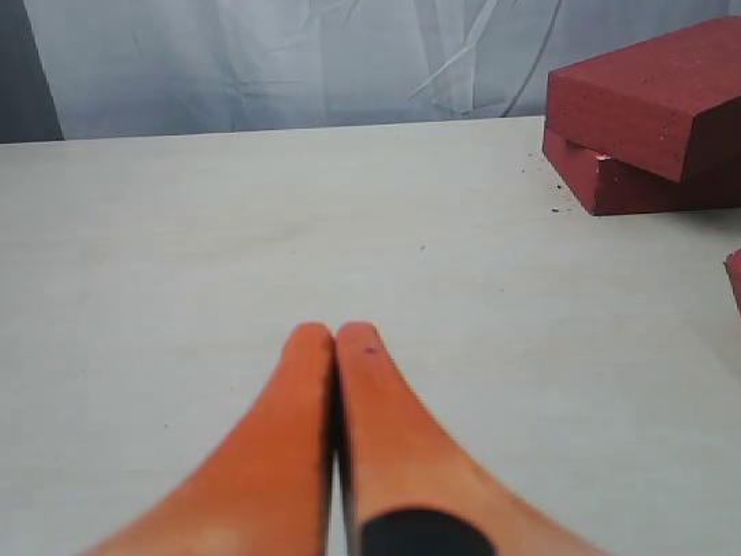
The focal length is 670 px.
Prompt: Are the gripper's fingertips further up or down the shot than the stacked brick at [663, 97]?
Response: down

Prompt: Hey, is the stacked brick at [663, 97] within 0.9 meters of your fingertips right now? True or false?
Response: true

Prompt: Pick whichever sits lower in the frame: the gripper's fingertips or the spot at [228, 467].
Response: the spot at [228, 467]

